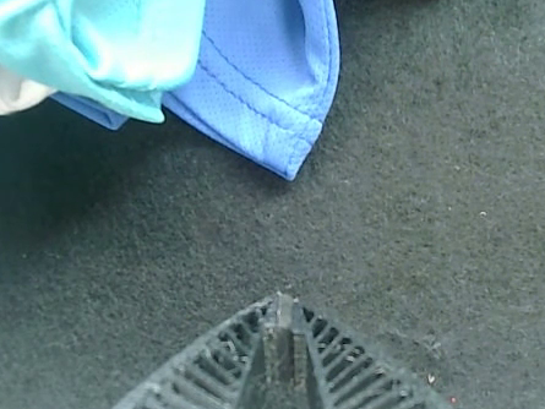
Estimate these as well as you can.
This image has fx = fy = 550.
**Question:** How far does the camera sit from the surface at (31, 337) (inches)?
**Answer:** 6 inches

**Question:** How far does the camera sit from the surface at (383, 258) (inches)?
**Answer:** 6 inches

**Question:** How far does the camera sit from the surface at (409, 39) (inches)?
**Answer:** 6 inches

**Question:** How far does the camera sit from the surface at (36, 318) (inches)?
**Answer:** 6 inches

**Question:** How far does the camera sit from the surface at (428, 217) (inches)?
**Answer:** 6 inches

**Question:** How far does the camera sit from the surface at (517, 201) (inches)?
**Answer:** 6 inches

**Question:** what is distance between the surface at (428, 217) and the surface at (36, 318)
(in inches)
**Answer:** 4 inches

